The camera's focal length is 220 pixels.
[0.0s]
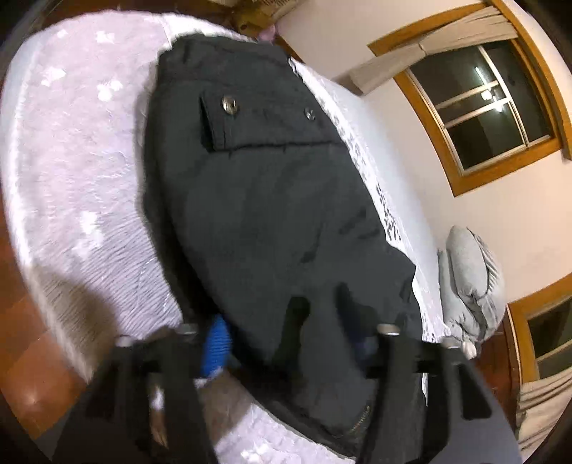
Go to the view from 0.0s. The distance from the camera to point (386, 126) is 165 cm.
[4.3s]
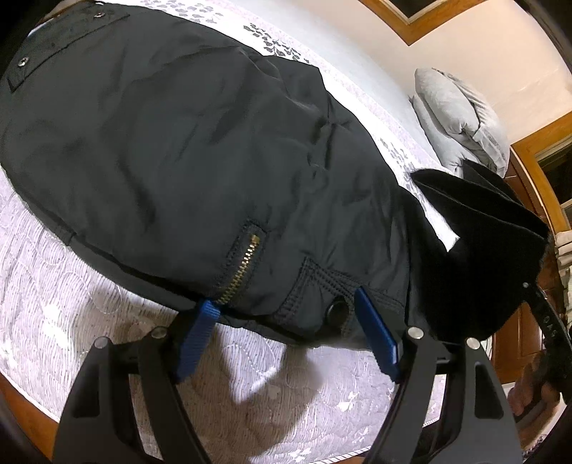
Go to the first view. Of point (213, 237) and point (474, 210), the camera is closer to point (213, 237).
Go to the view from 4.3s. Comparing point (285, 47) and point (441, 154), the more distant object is point (441, 154).
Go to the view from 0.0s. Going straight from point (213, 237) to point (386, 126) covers 204 cm.
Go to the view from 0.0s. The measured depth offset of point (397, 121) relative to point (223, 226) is 147 cm.
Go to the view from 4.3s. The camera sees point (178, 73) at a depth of 11 cm.
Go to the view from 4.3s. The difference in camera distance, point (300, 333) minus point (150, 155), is 3 cm.
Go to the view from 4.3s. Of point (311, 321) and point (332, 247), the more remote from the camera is point (332, 247).
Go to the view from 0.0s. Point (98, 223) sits 8 cm from the camera.
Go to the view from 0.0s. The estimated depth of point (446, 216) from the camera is 173 cm.
